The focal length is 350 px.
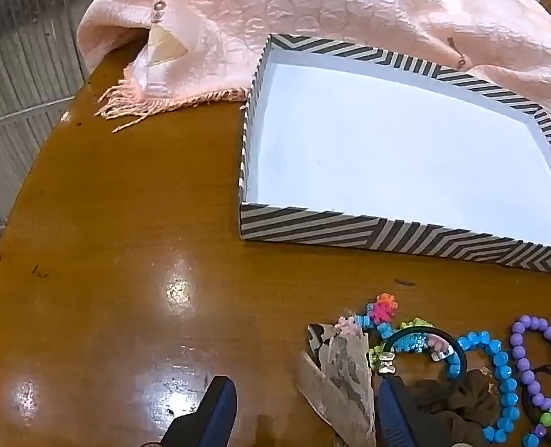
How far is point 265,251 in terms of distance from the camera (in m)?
0.218

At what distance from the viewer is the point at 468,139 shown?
307mm

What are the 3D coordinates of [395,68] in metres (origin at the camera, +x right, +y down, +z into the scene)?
(0.121, -0.171, 0.336)

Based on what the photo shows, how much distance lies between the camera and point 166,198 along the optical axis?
24.1 centimetres

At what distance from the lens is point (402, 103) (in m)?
0.325

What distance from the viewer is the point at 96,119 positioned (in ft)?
0.981

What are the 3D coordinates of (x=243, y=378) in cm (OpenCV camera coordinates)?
(-1.8, 8.0, 17.1)

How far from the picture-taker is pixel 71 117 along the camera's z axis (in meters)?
0.303

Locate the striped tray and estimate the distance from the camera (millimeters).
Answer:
(421, 242), 205 millimeters

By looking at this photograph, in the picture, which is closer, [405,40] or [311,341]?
[311,341]

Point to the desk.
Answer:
[106,311]

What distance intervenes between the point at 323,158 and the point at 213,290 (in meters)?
0.131

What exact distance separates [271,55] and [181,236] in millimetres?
220

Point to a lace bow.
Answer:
(353,425)

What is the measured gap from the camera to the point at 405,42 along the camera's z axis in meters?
0.352

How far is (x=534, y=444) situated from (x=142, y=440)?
9.04 inches

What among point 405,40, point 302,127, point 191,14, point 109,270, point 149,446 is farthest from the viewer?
point 405,40

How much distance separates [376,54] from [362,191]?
17.8cm

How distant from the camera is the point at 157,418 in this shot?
155mm

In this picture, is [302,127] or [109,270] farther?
[302,127]
